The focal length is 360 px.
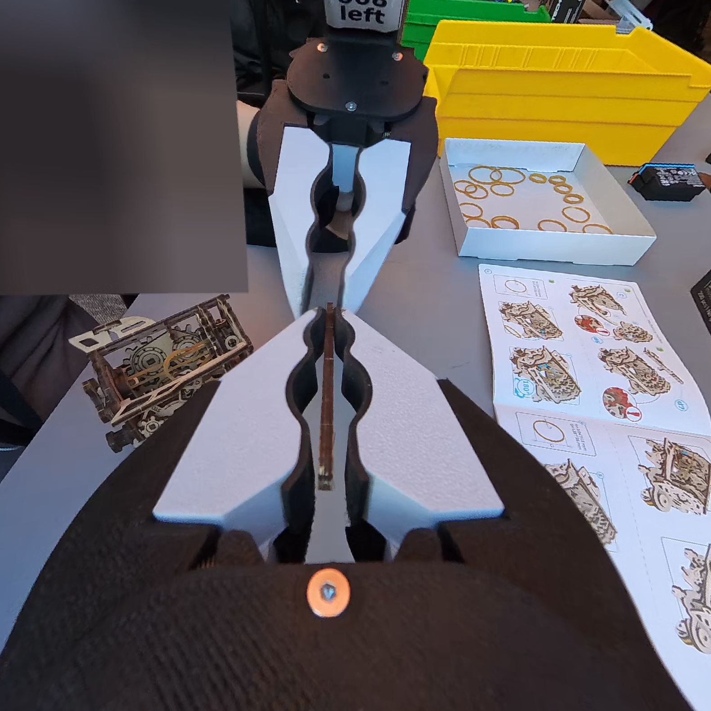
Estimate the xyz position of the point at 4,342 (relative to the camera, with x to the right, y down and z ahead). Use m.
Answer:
(-0.253, -0.009, 0.245)

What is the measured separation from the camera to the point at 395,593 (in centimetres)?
5.2

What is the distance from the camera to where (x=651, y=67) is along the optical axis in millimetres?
490

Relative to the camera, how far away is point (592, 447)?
0.245 metres

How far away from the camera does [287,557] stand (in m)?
0.200

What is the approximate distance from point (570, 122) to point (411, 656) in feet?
1.832

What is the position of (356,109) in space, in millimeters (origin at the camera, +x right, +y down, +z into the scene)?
(0, -127, 181)

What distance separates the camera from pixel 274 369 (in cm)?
9.8

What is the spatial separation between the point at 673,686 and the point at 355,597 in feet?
0.132

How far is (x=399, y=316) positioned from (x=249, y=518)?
257 millimetres

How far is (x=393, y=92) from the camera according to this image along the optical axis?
18.5cm

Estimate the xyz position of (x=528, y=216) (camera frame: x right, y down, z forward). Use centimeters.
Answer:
(18.8, -15.3, 40.3)

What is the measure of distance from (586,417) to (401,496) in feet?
0.798

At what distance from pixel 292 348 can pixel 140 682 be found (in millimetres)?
76

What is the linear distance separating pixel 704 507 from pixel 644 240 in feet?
0.751

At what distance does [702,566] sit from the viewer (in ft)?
0.691

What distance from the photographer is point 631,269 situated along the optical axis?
1.180 feet

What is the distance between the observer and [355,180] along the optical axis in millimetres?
181
